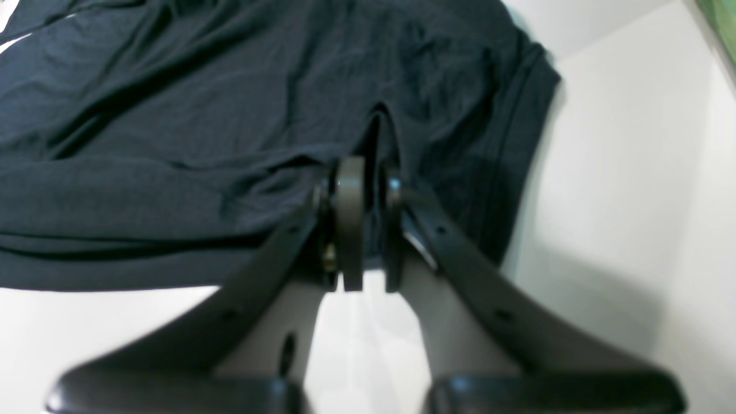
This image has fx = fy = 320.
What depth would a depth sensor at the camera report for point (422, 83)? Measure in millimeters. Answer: 197 mm
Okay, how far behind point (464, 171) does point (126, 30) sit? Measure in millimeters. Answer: 102 mm
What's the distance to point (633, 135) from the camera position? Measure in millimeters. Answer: 167 mm
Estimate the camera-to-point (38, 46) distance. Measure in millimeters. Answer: 310 mm
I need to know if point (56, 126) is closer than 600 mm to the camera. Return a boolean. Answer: true
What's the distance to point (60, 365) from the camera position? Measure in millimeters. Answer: 204 mm
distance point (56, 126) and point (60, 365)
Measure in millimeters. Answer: 194 mm
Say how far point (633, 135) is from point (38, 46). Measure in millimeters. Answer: 511 mm
